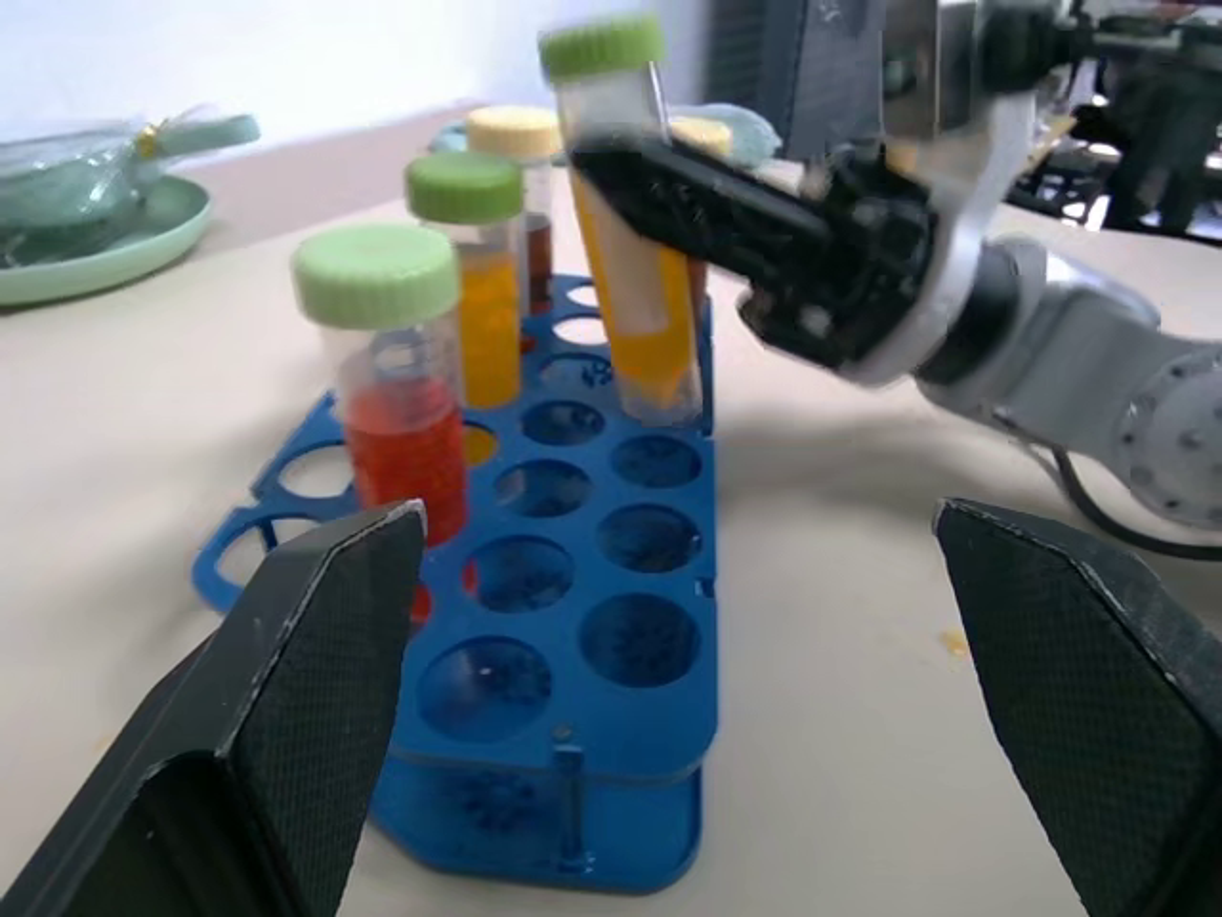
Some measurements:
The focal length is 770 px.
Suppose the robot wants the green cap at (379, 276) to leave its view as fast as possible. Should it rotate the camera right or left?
right
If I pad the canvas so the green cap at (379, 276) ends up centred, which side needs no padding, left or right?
right
